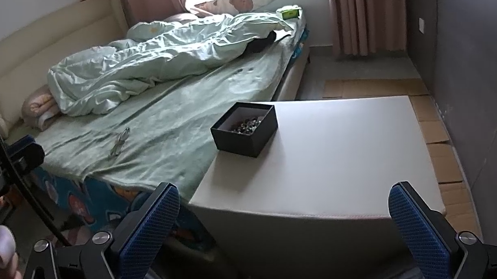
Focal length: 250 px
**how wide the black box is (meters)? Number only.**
0.134

